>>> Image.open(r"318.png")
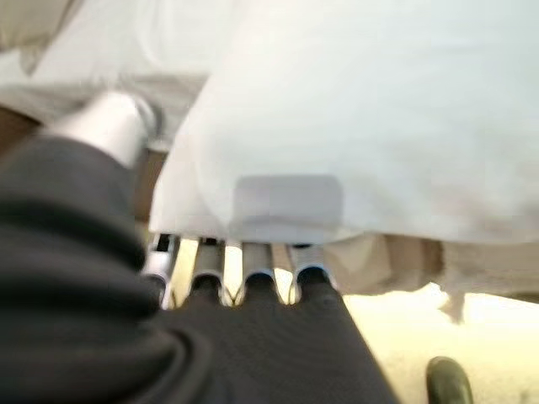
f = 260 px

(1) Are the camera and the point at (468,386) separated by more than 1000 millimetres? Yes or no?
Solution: No
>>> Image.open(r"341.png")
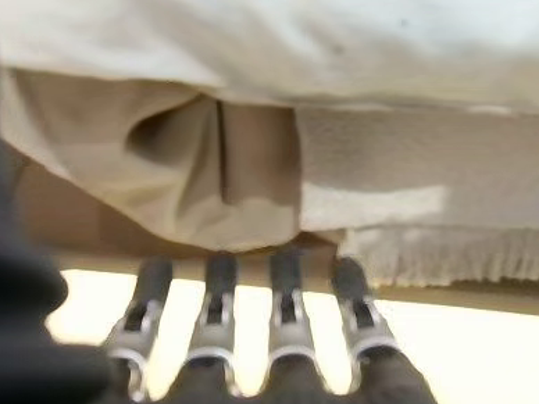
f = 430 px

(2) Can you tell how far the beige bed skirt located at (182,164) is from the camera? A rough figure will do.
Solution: 255 millimetres
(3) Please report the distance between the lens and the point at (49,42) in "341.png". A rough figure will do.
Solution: 199 millimetres
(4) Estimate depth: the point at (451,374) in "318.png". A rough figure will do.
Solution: 414 millimetres
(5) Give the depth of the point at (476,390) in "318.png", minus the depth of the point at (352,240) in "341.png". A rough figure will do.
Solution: 96 millimetres
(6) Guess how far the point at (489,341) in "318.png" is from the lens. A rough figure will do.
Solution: 425 millimetres
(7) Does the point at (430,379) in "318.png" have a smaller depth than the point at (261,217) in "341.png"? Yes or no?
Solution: No
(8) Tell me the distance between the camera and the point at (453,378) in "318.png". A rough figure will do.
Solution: 412 millimetres
